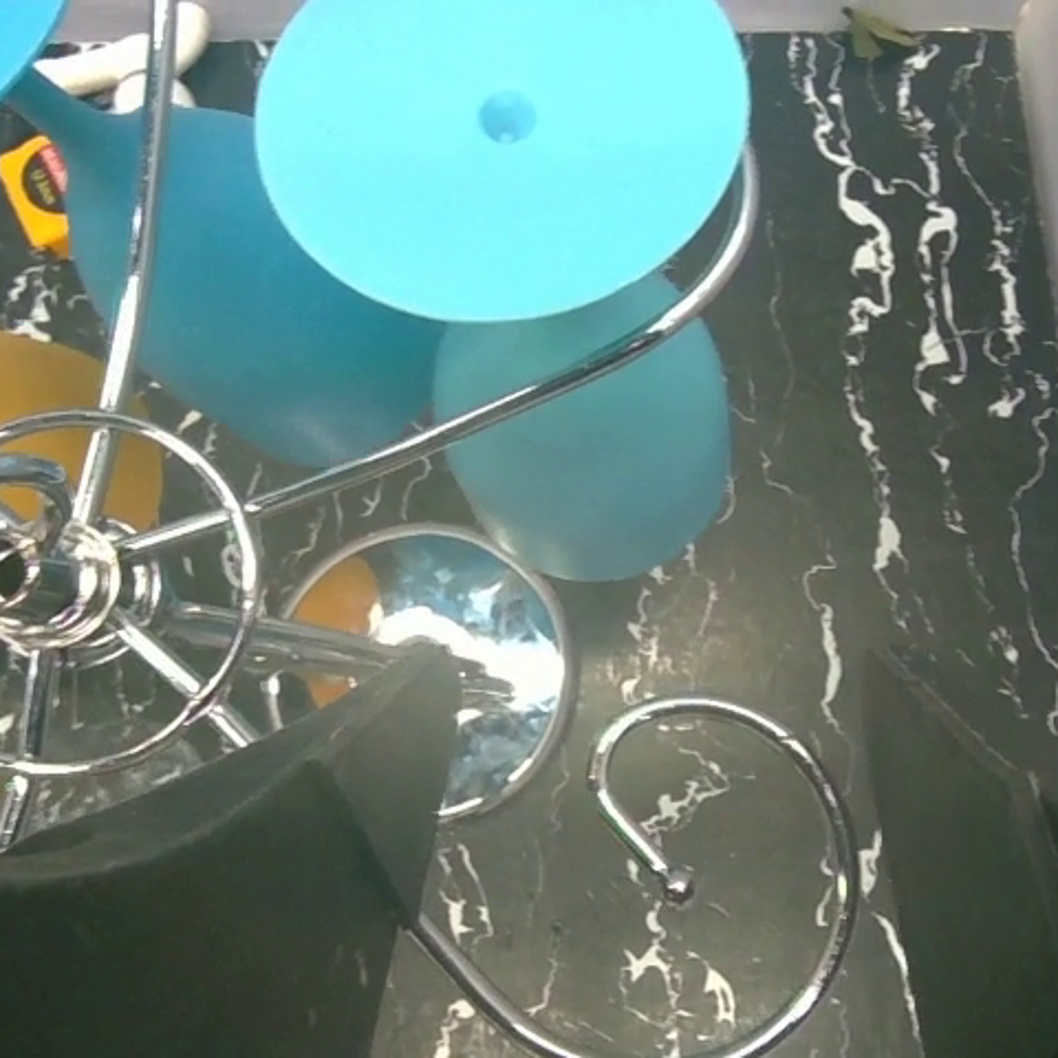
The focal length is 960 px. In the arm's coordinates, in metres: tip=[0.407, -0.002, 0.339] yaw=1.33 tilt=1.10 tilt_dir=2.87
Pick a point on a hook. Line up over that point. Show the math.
Hook: pixel (657, 710)
Spot straight below the gripper: (604, 723)
Offset right in the picture ~ 0.026 m
Offset up in the picture ~ 0.005 m
Picture right, in the arm's axes = (cos(yaw), sin(yaw)) = (cos(1.33), sin(1.33)) = (0.238, 0.971)
Picture up, in the arm's axes = (-sin(yaw), cos(yaw)) = (-0.971, 0.238)
Move = offset right * picture right + offset up * picture up = 0.026 * (0.238, 0.971) + 0.005 * (-0.971, 0.238) = (0.001, 0.026) m
Target = tip + move = (0.407, -0.002) + (0.001, 0.026) = (0.408, 0.024) m
Distance to move = sqrt(0.001**2 + 0.026**2) = 0.026 m
Lined up already (within 0.02 m)? 0.026 >= 0.02, so no
